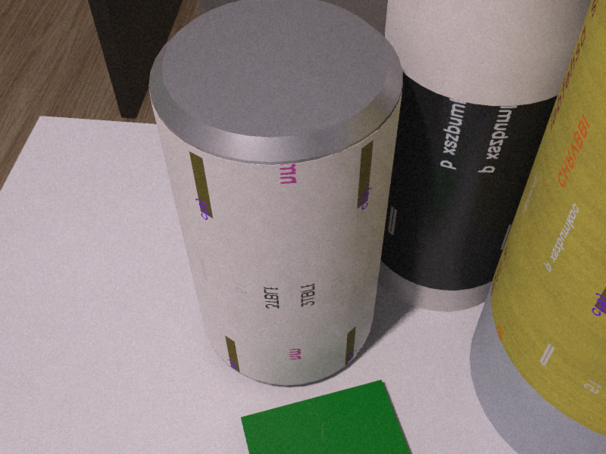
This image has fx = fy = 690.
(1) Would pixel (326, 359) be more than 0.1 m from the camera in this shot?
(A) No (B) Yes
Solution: B
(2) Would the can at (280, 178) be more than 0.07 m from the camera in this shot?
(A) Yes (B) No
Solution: A
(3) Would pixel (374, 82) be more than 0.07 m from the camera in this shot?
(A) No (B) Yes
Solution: B
